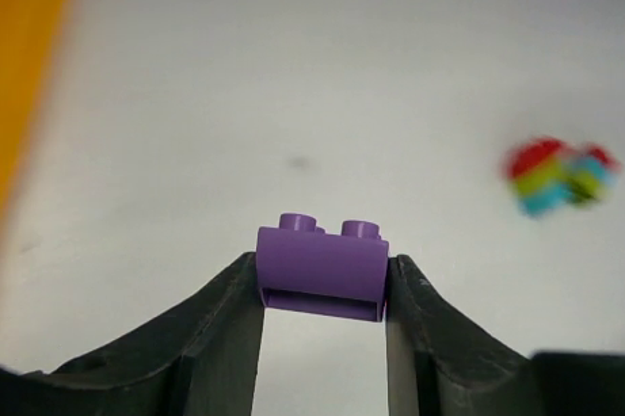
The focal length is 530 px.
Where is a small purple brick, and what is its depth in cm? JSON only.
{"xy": [323, 266], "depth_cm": 12.4}
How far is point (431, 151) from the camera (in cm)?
47.4
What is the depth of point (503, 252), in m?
0.482
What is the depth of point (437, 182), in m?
0.468
